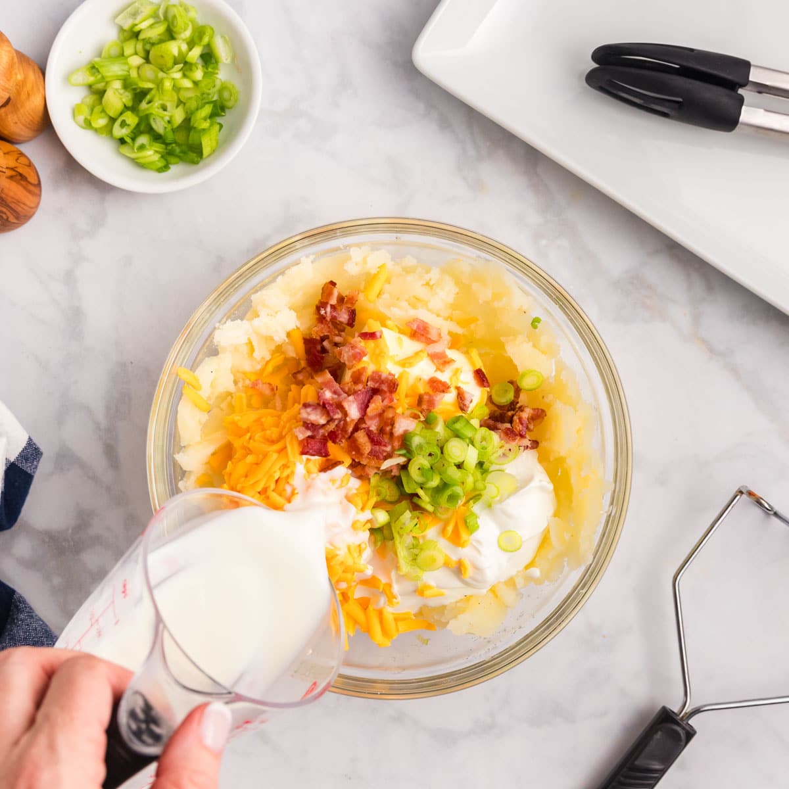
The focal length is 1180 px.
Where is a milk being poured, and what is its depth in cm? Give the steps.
Pixel: (233, 596)
Opposite edges: (105, 658), (323, 551)
Span in pixels = sqrt((323 - 105)^2 + (658 - 551)^2) = 243 px
Actual span: about 9.3 cm
Depth = focal length * actual span / span in pixels = 1180 * 9.3 / 243 = 45.2 cm
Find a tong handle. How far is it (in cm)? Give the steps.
Pixel: (677, 62)
Opposite edges: (595, 50), (749, 73)
Span in pixels = sqrt((749 - 595)^2 + (73 - 50)^2) = 156 px
Actual span: about 7.6 cm
Depth = focal length * actual span / span in pixels = 1180 * 7.6 / 156 = 57.5 cm
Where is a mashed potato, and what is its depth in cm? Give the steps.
Pixel: (456, 317)
Opposite edges: (251, 311), (601, 475)
Span in pixels = sqrt((601 - 251)^2 + (475 - 311)^2) = 387 px
Actual span: about 18.5 cm
Depth = focal length * actual span / span in pixels = 1180 * 18.5 / 387 = 56.4 cm
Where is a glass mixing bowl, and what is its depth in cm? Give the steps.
Pixel: (576, 352)
Opposite edges: (300, 234), (545, 640)
Span in pixels = sqrt((545 - 300)^2 + (640 - 234)^2) = 474 px
Actual span: about 23.4 cm
Depth = focal length * actual span / span in pixels = 1180 * 23.4 / 474 = 58.3 cm
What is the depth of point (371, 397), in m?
0.533
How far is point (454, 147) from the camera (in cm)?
61.0
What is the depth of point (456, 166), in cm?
61.0
